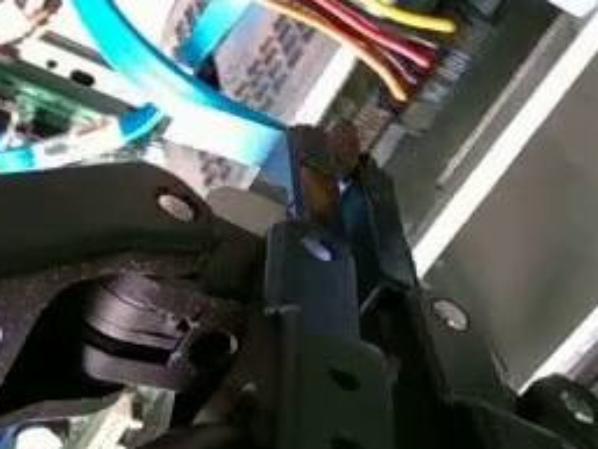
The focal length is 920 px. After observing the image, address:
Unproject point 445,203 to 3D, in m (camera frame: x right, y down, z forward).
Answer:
(0.031, -0.004, 0.199)

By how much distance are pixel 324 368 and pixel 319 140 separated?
0.226 feet

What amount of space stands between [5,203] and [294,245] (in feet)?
0.125

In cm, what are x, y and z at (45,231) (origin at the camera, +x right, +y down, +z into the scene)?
(-2.6, 0.1, 9.5)

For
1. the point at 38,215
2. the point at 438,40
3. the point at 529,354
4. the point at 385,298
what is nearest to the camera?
the point at 38,215

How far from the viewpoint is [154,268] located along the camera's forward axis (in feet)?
0.350

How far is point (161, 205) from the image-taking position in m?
0.112

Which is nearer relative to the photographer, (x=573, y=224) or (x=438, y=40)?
(x=438, y=40)

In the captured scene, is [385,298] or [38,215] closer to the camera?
[38,215]

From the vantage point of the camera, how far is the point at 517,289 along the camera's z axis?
0.881ft

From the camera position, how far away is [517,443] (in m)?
0.097

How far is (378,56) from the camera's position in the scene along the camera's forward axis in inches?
6.74

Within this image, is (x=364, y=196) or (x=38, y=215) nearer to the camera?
(x=38, y=215)

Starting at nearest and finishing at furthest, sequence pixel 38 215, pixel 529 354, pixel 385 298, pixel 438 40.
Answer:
pixel 38 215, pixel 385 298, pixel 438 40, pixel 529 354

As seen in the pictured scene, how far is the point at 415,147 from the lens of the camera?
188mm

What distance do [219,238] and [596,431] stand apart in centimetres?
5.4

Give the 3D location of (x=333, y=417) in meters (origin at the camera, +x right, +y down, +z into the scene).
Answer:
(0.003, 0.018, 0.086)

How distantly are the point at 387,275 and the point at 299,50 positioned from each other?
84mm

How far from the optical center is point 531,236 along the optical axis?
27.1cm

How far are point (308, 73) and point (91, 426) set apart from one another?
10.35 inches

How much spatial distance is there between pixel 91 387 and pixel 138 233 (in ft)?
0.065

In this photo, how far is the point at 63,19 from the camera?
30.8cm

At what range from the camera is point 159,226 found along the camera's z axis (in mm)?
107
